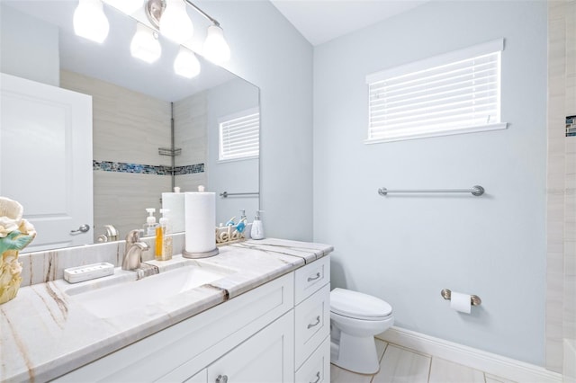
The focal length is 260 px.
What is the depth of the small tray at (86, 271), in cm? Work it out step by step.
Edge pixels: (63, 277), (114, 267)
Physical span ≈ 18.1 cm
Span in pixels = √((114 − 63)² + (277 − 267)²) = 52 px
Depth = focal length × physical span ÷ span in pixels = 260 × 18.1 ÷ 52 = 90.5 cm
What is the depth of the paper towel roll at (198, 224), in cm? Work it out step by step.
Edge pixels: (199, 191), (199, 257)
Physical span ≈ 30.8 cm
Span in pixels = 257 − 191 = 66 px
Depth = focal length × physical span ÷ span in pixels = 260 × 30.8 ÷ 66 = 121.3 cm
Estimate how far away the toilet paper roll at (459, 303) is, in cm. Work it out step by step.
Edge pixels: (460, 292), (460, 312)
Physical span ≈ 12.8 cm
Span in pixels = 312 − 292 = 20 px
Depth = focal length × physical span ÷ span in pixels = 260 × 12.8 ÷ 20 = 166.4 cm
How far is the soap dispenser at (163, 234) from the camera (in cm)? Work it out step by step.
Edge pixels: (163, 208), (163, 260)
Physical span ≈ 22.9 cm
Span in pixels = 260 − 208 = 52 px
Depth = focal length × physical span ÷ span in pixels = 260 × 22.9 ÷ 52 = 114.5 cm
